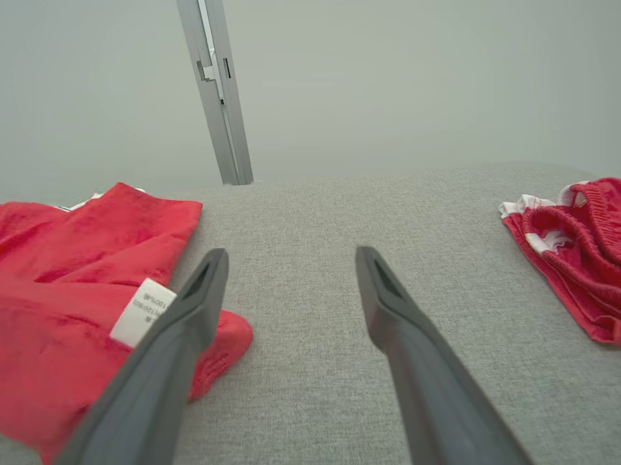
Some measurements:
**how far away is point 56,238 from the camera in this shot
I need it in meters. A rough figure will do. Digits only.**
0.25

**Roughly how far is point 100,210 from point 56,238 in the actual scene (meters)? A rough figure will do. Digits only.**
0.04

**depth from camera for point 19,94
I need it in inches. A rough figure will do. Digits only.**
24

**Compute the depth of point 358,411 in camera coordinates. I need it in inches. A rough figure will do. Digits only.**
7

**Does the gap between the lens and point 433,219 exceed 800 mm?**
no

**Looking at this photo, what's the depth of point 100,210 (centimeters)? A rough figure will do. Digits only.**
28

